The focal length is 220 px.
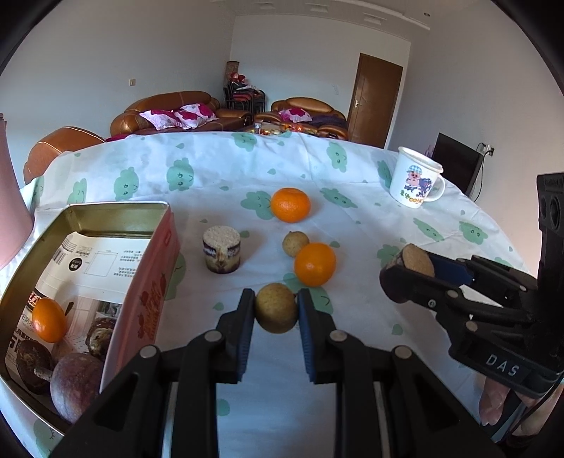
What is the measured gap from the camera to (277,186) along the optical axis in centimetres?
32.4

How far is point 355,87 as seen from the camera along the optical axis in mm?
3099

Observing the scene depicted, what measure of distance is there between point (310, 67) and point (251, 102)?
4.498 feet

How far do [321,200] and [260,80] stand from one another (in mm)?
4366

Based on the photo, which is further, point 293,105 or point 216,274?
point 293,105

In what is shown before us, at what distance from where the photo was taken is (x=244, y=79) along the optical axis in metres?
3.254

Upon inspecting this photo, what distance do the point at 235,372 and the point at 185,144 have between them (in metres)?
0.341

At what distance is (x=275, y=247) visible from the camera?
21.8 centimetres

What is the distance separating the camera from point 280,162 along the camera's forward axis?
34.5 centimetres

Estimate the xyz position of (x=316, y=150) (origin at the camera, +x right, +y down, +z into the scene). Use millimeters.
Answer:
(74, -166, 367)

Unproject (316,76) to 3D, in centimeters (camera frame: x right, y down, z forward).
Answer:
(75.7, -308.7, 313.6)

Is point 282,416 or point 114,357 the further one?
point 282,416

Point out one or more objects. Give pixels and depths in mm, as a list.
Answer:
- open pink tin (155, 282): 136 mm
- small round brown fruit (276, 308): 101 mm

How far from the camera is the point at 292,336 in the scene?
0.145m

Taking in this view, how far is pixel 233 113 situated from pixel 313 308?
3612 millimetres

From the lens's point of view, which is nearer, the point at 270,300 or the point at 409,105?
the point at 270,300

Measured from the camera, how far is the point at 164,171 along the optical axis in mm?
289

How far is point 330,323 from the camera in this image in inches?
3.48
